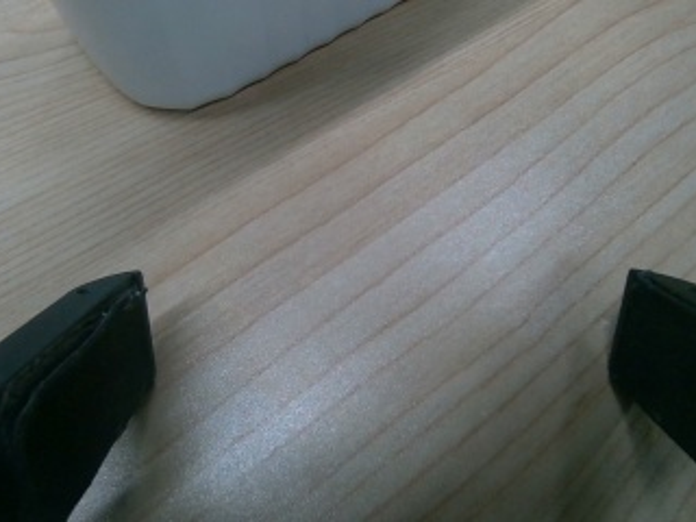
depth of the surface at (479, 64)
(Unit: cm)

14.5

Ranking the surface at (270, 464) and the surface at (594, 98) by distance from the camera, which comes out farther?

surface at (594, 98)

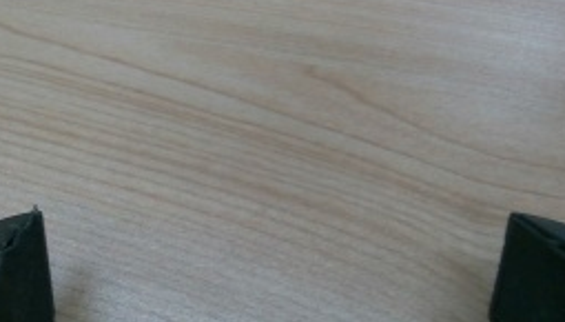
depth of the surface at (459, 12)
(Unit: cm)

15.0

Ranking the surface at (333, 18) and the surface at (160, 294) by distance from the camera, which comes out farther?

surface at (333, 18)

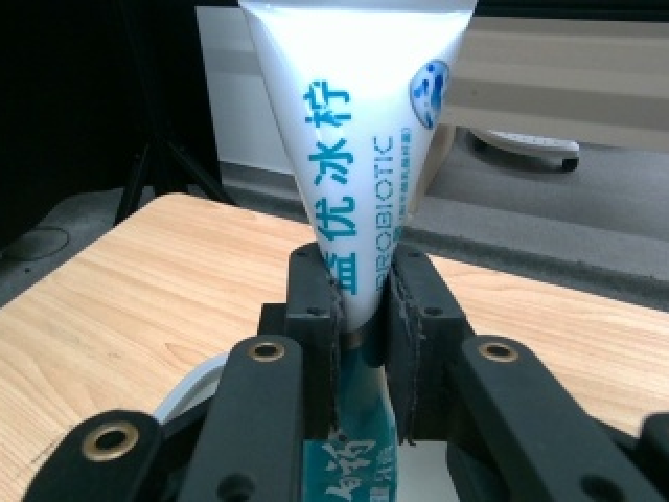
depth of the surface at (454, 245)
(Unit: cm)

135.7

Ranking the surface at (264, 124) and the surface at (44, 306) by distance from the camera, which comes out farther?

surface at (264, 124)

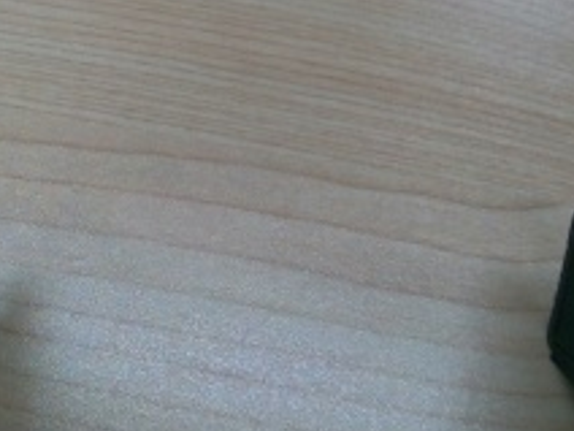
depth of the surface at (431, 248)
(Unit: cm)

10.8

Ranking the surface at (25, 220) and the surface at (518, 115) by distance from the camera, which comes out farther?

surface at (518, 115)

